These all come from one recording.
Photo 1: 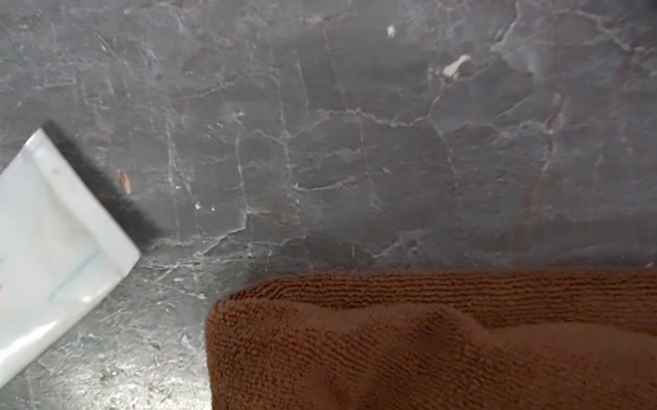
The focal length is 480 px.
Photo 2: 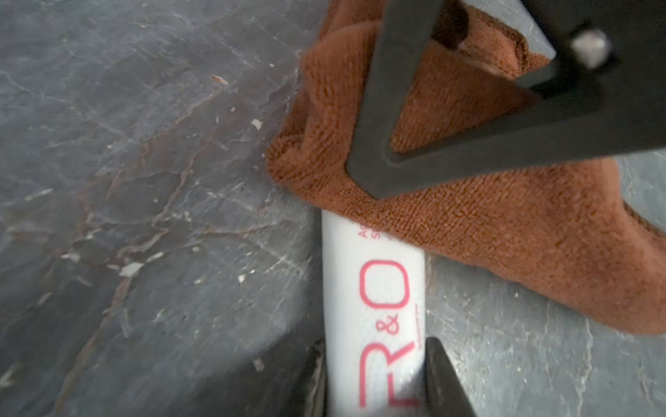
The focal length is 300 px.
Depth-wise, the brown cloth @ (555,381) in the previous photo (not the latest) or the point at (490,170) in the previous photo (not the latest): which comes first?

the brown cloth @ (555,381) in the previous photo (not the latest)

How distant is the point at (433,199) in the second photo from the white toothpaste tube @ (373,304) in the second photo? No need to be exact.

about 3 cm

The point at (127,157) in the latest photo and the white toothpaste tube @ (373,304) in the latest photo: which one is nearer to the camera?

the white toothpaste tube @ (373,304) in the latest photo

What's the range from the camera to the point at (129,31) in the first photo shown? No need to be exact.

about 14 cm

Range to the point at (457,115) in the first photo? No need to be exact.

about 14 cm

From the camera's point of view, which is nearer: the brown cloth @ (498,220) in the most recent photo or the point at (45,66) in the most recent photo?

the brown cloth @ (498,220) in the most recent photo

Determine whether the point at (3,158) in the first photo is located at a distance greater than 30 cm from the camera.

no

